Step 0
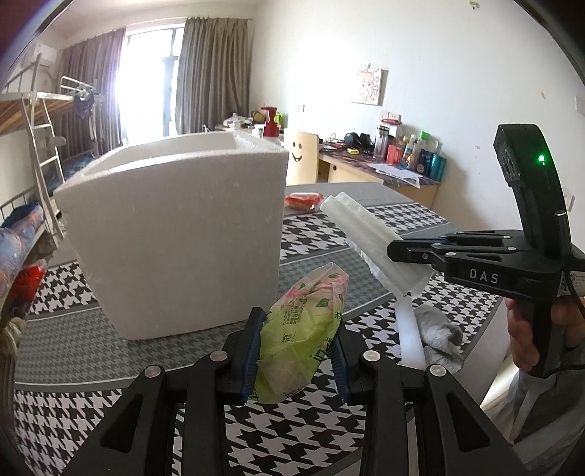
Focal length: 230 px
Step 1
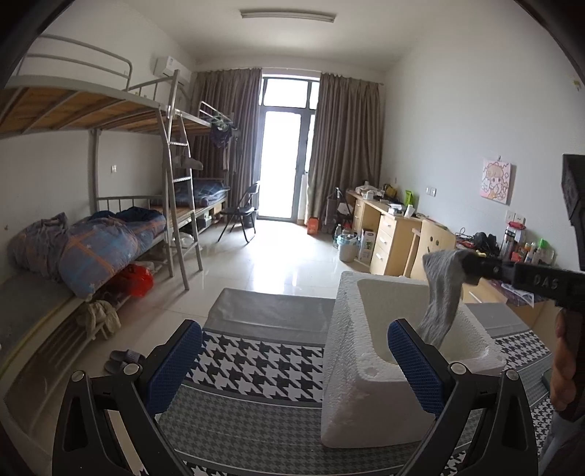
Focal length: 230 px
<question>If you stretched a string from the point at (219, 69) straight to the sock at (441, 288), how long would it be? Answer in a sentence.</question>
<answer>The real-world distance between the point at (219, 69) and the sock at (441, 288) is approximately 437.5 cm.</answer>
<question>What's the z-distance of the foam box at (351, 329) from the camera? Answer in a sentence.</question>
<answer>The camera is separated from the foam box at (351, 329) by 19.7 cm.</answer>
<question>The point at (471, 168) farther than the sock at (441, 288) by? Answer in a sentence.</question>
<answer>In this image, the point at (471, 168) is behind the sock at (441, 288) by roughly 116.2 cm.</answer>
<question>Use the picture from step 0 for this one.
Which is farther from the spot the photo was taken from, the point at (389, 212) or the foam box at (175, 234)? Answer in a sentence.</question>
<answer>Checking the point at (389, 212) against the foam box at (175, 234), the farther from the camera turns out to be the point at (389, 212).</answer>
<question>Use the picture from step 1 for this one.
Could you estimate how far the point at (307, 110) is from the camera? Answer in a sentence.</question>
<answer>The camera sees the point at (307, 110) at a depth of 325.5 cm.</answer>
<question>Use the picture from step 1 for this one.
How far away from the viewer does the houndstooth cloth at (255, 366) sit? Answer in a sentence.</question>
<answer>The range from the camera to the houndstooth cloth at (255, 366) is 32.2 cm.</answer>
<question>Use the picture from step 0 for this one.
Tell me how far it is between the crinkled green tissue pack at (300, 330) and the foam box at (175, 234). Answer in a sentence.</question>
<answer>The estimated distance from the foam box at (175, 234) to the crinkled green tissue pack at (300, 330) is 10.4 cm.</answer>
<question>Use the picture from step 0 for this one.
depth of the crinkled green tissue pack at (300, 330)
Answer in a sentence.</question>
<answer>The crinkled green tissue pack at (300, 330) lies at roughly 9.5 cm from the camera.</answer>
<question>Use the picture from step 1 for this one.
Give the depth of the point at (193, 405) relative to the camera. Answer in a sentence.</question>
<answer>The distance from the camera to the point at (193, 405) comes out to 23.4 cm.</answer>
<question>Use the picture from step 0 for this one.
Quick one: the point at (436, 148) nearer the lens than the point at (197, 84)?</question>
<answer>yes</answer>
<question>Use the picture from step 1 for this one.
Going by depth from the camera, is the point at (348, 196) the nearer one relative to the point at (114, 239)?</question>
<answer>no</answer>
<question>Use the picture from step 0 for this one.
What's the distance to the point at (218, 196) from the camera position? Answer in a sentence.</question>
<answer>The photo places the point at (218, 196) at a depth of 13.7 cm.</answer>
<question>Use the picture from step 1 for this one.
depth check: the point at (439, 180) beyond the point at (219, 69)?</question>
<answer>no</answer>
